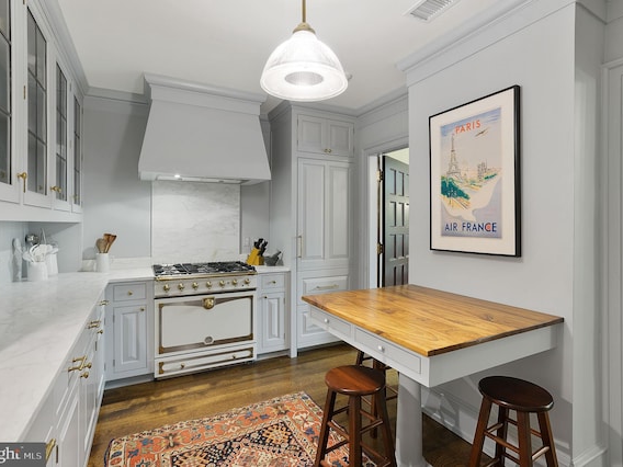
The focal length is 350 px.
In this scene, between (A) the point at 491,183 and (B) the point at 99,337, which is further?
(B) the point at 99,337

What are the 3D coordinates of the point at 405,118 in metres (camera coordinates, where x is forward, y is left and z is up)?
(3.20, -0.86, 1.05)

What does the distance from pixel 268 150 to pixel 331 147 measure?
2.57 feet

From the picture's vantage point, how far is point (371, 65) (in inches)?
108

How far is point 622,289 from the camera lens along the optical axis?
5.72 ft

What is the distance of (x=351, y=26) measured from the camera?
7.21 feet

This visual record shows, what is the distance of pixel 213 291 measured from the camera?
3254mm

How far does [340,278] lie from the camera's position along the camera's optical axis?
3877 millimetres

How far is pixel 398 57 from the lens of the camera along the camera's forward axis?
259 centimetres

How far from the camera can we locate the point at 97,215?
3.38m

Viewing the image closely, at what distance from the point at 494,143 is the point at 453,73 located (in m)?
0.60

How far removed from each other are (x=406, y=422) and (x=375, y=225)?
89.3 inches

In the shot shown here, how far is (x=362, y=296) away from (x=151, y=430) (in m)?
1.67

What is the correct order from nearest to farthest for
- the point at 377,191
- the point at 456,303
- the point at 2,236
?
the point at 456,303
the point at 2,236
the point at 377,191

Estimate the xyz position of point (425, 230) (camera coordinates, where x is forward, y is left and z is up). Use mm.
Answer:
(2512, -820, 19)

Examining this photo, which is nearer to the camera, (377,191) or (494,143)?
(494,143)

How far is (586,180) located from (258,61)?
229 centimetres

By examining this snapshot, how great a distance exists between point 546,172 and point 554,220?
0.25 m

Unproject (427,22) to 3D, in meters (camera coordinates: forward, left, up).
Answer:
(2.14, -0.71, 1.29)

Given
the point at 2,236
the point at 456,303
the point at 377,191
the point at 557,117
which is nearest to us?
the point at 557,117

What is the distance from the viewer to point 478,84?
6.92ft

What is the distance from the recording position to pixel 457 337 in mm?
1439
